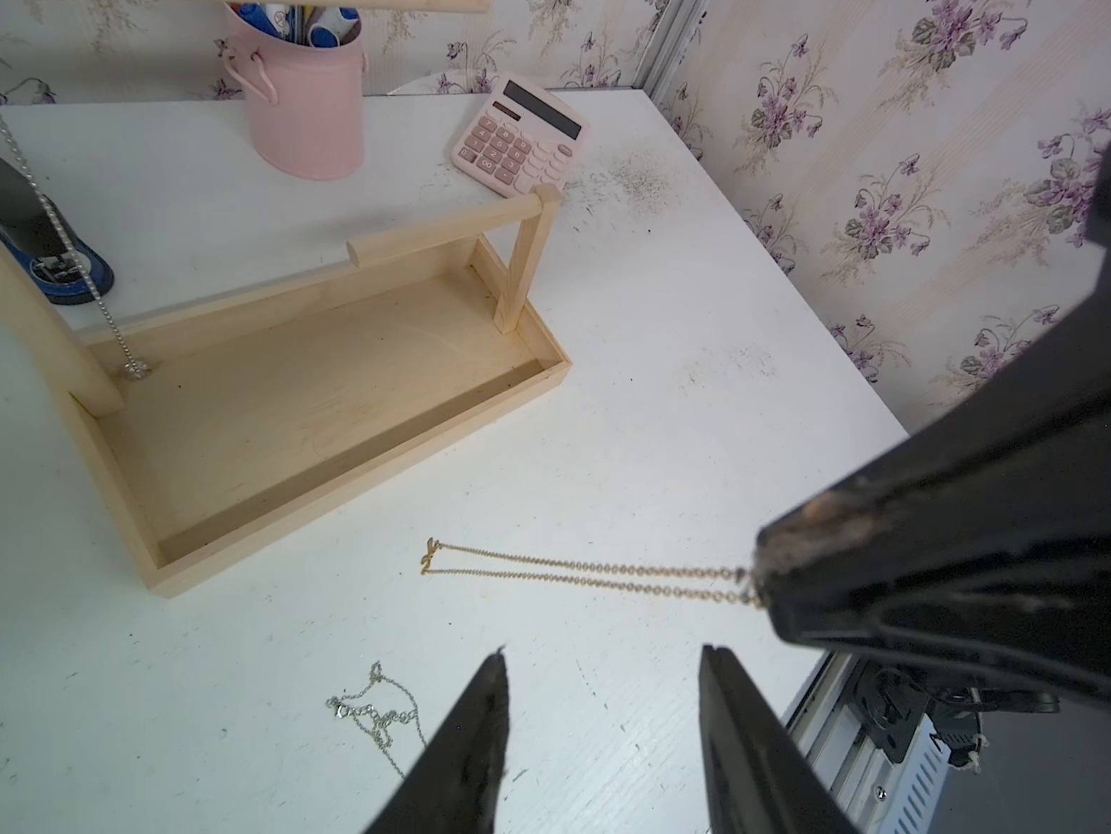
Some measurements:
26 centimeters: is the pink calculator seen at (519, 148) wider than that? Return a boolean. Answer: False
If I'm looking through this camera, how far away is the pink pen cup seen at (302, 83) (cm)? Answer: 37.0
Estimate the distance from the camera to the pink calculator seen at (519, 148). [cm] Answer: 54.9
